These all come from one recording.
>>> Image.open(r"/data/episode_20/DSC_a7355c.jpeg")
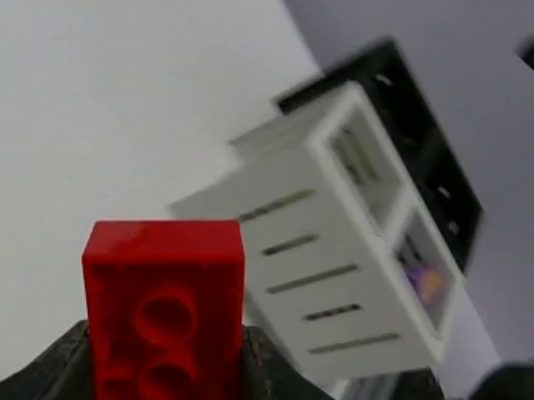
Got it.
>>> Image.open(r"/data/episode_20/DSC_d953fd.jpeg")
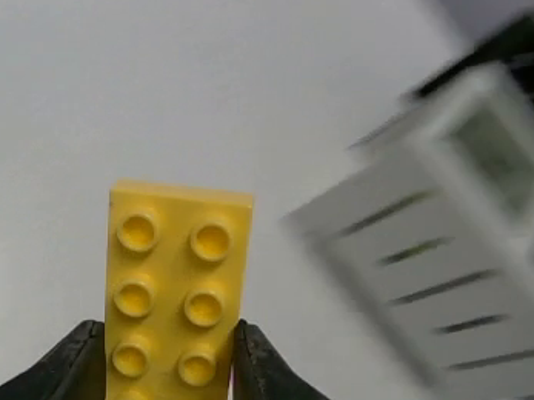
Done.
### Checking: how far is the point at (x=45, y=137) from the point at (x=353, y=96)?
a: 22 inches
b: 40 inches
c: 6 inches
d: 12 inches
d

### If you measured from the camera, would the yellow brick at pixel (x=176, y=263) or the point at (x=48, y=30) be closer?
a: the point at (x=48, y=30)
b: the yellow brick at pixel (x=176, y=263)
b

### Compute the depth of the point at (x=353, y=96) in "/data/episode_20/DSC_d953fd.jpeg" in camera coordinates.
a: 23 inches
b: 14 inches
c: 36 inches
a

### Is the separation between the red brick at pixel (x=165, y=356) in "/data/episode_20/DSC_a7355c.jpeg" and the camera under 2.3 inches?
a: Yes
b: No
b

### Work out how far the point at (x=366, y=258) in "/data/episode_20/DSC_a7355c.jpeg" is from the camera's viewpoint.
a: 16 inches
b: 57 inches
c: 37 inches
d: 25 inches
a

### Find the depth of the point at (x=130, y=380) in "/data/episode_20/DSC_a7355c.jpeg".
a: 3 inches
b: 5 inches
b

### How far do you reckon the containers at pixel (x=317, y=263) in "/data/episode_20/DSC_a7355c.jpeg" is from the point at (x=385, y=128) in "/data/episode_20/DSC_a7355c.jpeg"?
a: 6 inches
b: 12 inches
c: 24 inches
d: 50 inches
a

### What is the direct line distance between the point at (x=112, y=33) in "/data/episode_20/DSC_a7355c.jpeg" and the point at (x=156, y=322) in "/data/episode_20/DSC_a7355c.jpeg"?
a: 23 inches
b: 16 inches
b

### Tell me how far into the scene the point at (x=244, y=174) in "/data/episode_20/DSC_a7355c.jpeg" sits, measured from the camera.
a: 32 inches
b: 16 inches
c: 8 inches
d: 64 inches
b

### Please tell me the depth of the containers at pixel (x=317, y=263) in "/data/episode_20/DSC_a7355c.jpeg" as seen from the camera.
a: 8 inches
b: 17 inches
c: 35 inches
b

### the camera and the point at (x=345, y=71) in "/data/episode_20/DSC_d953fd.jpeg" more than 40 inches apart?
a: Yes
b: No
b

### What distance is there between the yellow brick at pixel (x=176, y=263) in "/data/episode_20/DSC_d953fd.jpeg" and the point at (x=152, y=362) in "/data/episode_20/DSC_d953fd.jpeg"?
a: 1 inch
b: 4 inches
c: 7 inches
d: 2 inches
a

